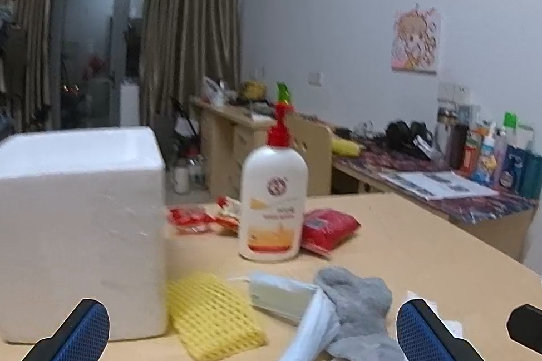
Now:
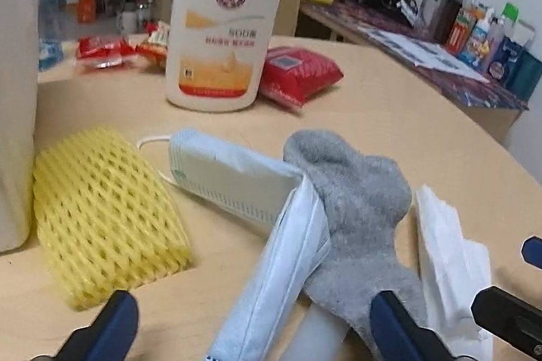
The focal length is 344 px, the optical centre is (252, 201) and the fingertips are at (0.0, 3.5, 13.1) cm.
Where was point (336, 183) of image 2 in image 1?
[344, 295]
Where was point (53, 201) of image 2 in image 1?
[184, 308]
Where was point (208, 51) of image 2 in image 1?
[265, 223]
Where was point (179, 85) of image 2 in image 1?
[248, 246]
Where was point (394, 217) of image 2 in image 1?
[382, 310]
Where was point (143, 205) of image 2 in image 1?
[238, 311]
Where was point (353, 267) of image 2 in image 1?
[356, 338]
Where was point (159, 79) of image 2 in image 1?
[233, 240]
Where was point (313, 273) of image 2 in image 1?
[331, 342]
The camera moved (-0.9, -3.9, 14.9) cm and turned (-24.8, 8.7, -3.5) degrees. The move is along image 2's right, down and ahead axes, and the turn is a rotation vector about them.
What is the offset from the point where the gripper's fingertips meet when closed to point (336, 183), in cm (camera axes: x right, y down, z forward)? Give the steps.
In image 1: (344, 295)
Lens distortion: too large to triangulate
Depth by eye ≈ 18.5 cm
Right of the camera = (x - centre x) · depth / focal length = (336 - 252) · 18.5 / 344 = 4.5 cm
Down from the camera = (y - centre y) · depth / focal length = (183 - 201) · 18.5 / 344 = -1.0 cm
Offset = (right, down, depth) - fingertips = (4.5, -1.0, 18.5) - (0.0, 3.5, 13.1) = (4.5, -4.5, 5.4) cm
Is that point where the fingertips would close? no
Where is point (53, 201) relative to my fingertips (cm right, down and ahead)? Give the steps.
In image 1: (184, 308)
Lens distortion: too large to triangulate
Depth by eye ≈ 15.3 cm
Right of the camera ≈ -10.1 cm
Down from the camera ≈ 0.0 cm
Offset = (right, down, depth) - fingertips = (-10.1, 0.0, 15.3) - (0.0, 3.5, 13.1) = (-10.1, -3.5, 2.2) cm
Is that point where the fingertips would close? no
